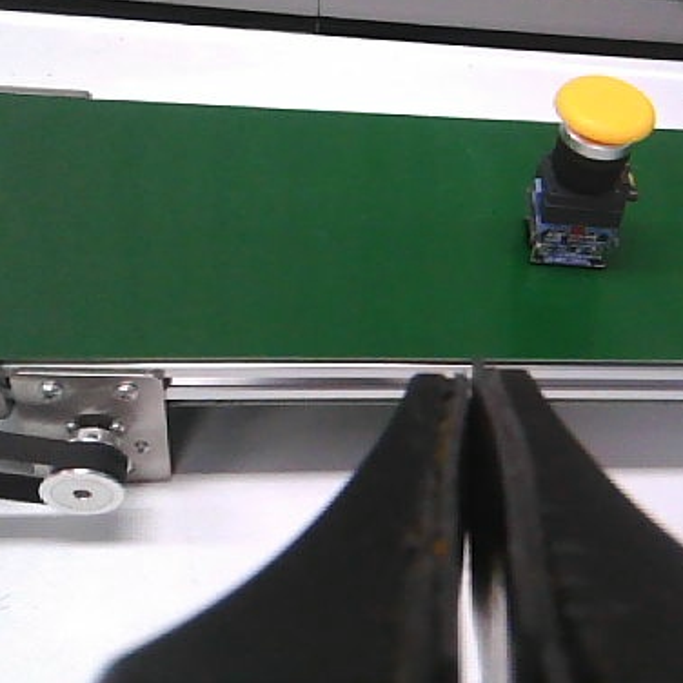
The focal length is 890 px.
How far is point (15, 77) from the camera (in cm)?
52.1
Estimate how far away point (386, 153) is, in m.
0.410
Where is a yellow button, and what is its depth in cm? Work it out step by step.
Pixel: (602, 109)
Opposite edges: (556, 110), (654, 110)
Span in pixels = 654 - 556 = 98 px
Physical span: about 3.6 cm
Distance from the camera = focal length * physical span / span in pixels = 890 * 3.6 / 98 = 32.7 cm
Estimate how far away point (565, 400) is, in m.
0.350
